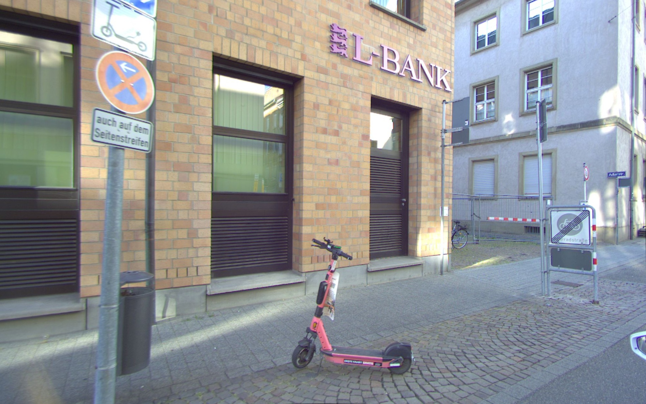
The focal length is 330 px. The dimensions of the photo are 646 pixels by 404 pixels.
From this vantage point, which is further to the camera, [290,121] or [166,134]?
[290,121]

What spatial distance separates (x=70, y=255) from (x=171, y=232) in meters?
1.21

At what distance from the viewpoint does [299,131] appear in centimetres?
548

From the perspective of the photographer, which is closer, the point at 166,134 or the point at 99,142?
the point at 99,142

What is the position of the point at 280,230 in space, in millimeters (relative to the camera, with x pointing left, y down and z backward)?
(779, 433, -5755)

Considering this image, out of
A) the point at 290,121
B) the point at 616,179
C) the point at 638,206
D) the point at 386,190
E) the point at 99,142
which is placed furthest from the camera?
the point at 638,206

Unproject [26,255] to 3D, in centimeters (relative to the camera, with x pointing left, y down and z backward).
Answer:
(360, 59, -398)

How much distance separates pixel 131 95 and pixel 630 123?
22194 mm

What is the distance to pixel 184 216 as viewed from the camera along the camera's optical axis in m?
4.49

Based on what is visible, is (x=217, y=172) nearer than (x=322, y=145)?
Yes

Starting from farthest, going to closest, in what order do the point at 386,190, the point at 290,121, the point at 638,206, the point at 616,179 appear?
the point at 638,206, the point at 616,179, the point at 386,190, the point at 290,121

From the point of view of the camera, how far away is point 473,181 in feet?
64.2

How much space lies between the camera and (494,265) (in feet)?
27.9

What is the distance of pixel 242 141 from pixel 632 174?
67.9 feet

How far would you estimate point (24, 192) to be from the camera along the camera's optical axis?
3.96 meters

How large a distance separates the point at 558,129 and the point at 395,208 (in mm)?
13300

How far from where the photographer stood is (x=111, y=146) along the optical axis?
2325mm

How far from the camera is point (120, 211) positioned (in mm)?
4135

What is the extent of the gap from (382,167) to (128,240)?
4930mm

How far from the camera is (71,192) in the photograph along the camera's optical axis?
13.7 ft

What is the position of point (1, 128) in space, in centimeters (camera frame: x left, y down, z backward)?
(393, -88, -402)

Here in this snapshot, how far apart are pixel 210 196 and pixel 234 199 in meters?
0.37

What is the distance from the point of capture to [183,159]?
446 cm
